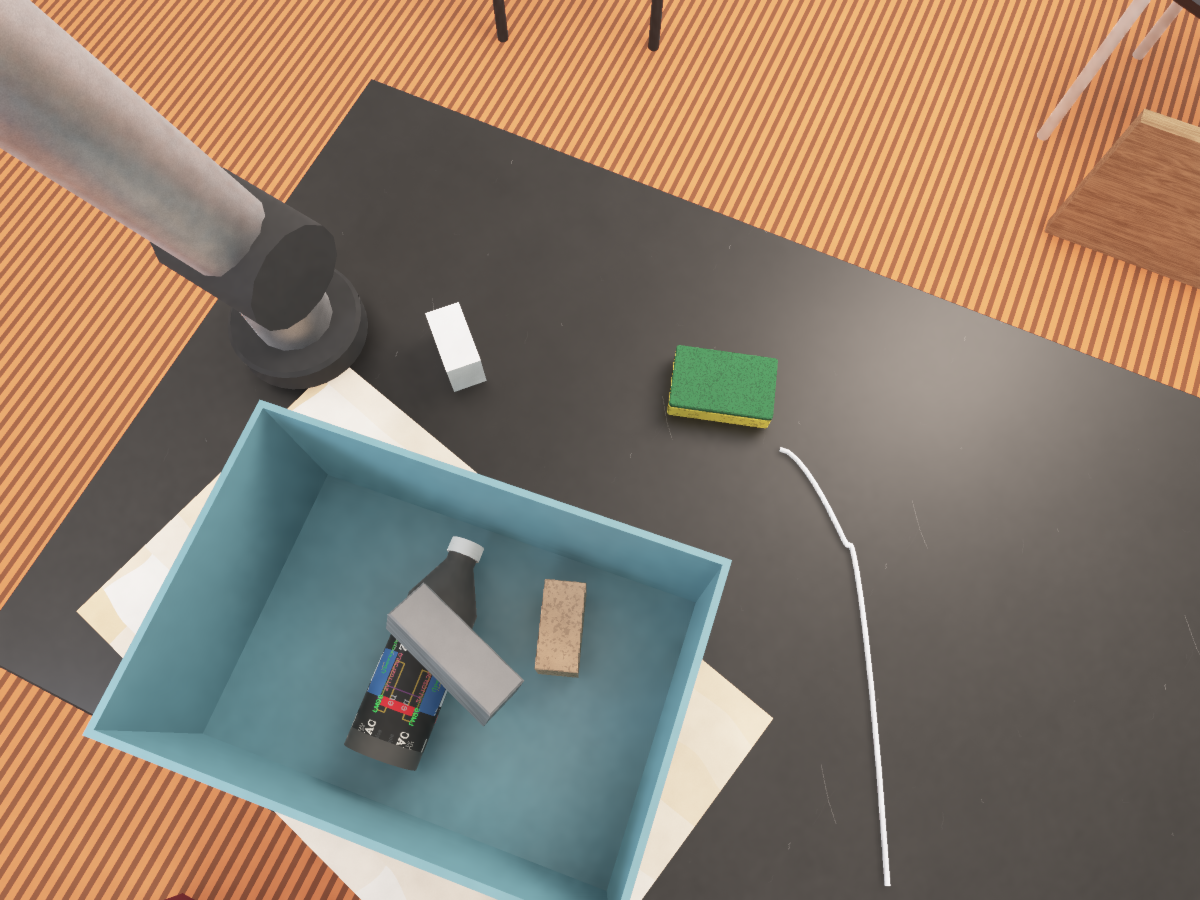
The spot at pixel (919, 318) is further than the block at (453, 653) by how much? (in cm) Answer: 22.2cm
depth of the bottle at (406, 681)
(in cm) Answer: 67.6cm
How far away does the box at (561, 628) sit from the point where this was shot? (in cm) Answer: 70.2cm
how much farther is the spot at pixel (655, 51) compared to the spot at pixel (294, 454)
(in cm) Answer: 137.6cm
How much is the distance from the block at (453, 653) to the box at (561, 628)? (in cm) Answer: 10.0cm
